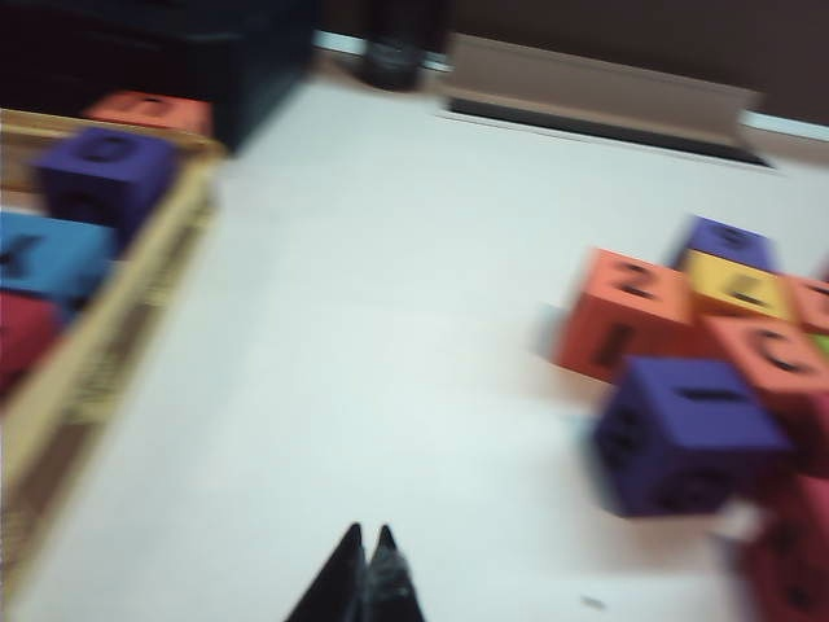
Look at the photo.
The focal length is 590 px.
end effector lateral offset to the purple cube located at <744, 246> (cm; use signs: + is right): 20.4
the purple block located at <687, 437> lateral offset from jaws (cm; count right as positive): 10.8
end effector to the purple cube located at <744, 246> axial (cm): 27.7
